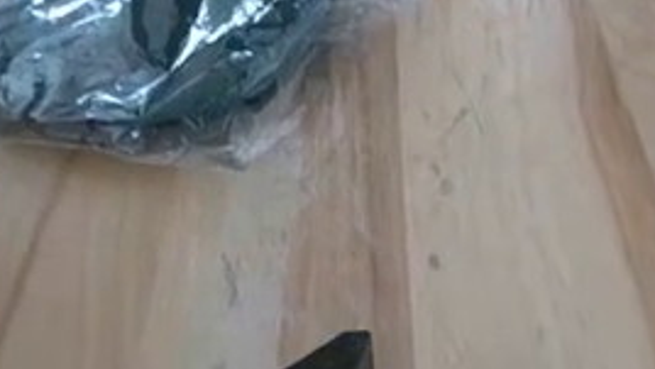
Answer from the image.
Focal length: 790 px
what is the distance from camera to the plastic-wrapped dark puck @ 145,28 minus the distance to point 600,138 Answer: 4.0 cm.
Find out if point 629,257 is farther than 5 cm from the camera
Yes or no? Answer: Yes
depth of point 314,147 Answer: I'd estimate 16.6 cm.
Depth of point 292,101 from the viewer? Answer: Maybe 17.6 cm.
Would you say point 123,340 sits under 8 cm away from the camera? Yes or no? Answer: No
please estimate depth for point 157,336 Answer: About 14.0 cm from the camera.
